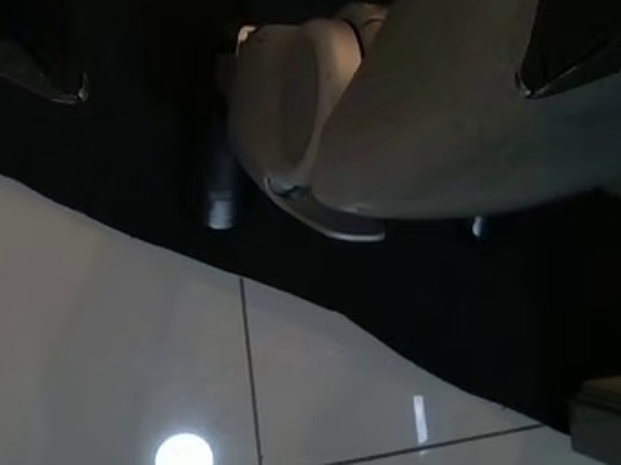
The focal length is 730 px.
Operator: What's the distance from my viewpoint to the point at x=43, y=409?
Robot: 61.8 cm
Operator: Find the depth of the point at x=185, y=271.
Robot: 65.1 cm
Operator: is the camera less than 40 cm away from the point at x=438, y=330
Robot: no
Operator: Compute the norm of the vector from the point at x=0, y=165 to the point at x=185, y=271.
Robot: 18.6 cm
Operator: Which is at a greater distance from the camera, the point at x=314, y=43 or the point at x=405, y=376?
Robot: the point at x=405, y=376
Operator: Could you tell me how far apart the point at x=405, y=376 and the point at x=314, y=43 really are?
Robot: 44.2 cm
